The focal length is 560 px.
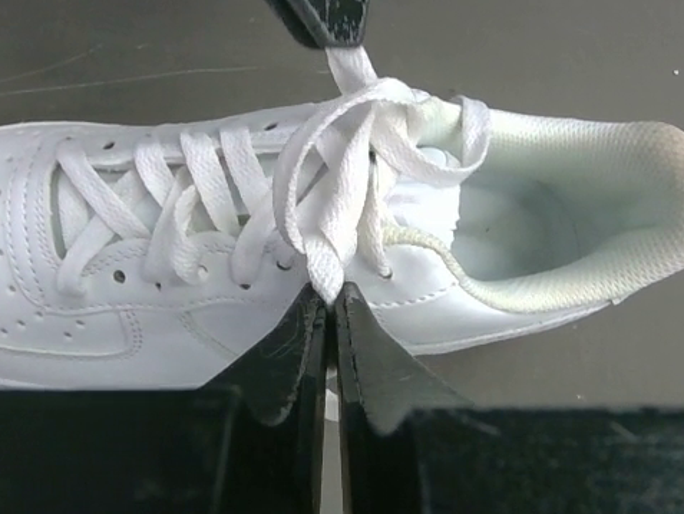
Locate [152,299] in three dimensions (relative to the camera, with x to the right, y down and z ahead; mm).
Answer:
(-56, 12, 166)

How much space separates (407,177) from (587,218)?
101 millimetres

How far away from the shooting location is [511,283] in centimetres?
17.7

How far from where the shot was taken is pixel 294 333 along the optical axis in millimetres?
106

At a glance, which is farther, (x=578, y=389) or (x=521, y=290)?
(x=578, y=389)

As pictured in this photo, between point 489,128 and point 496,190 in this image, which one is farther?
point 496,190

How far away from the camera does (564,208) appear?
229 mm

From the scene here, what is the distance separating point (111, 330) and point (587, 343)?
0.217m

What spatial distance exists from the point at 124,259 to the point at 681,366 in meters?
0.271

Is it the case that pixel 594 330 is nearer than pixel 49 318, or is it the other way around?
pixel 49 318

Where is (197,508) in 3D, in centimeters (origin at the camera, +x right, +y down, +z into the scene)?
(-0.8, 1.4, 3.3)

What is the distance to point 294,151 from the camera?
0.426 ft

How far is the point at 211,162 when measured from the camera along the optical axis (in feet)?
0.495

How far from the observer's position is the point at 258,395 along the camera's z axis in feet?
0.255

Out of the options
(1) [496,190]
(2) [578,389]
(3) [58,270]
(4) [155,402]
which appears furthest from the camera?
(2) [578,389]

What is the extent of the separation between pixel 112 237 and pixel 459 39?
208 millimetres

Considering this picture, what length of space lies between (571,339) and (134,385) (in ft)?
0.654

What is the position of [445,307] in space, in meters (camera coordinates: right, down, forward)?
(0.028, 0.014, 0.156)

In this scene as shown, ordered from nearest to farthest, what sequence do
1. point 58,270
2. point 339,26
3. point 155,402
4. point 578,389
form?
point 155,402, point 339,26, point 58,270, point 578,389

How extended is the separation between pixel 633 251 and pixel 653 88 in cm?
18.1

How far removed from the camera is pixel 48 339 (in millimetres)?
174

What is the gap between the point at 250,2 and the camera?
26.2 centimetres

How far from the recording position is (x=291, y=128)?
0.151m
